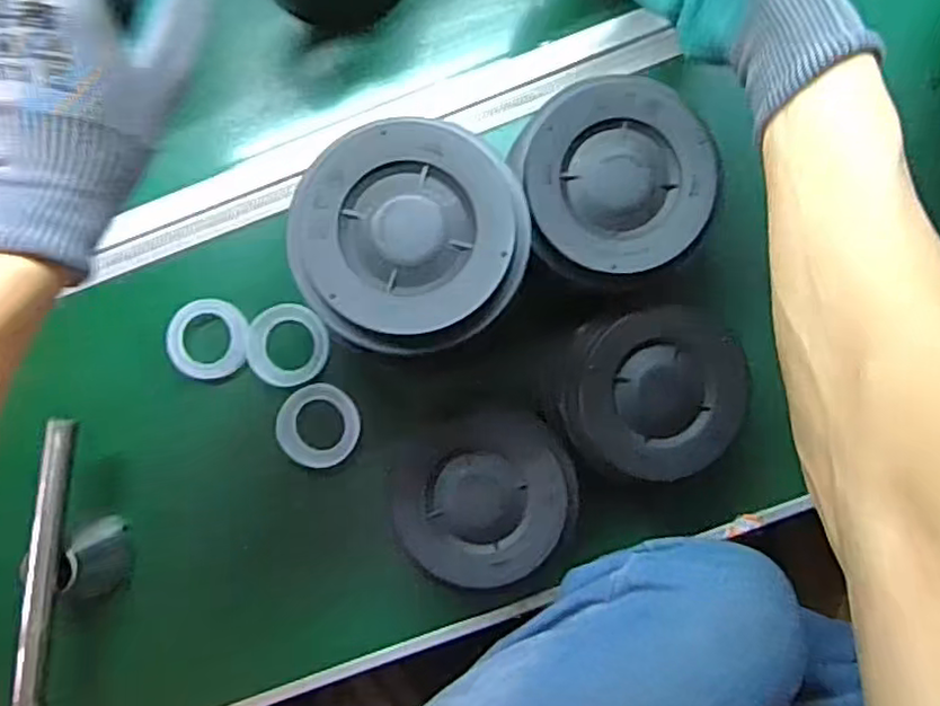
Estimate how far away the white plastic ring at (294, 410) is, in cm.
51.5
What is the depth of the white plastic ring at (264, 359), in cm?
51.7
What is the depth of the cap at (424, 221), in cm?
36.6
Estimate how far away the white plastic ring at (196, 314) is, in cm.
52.1
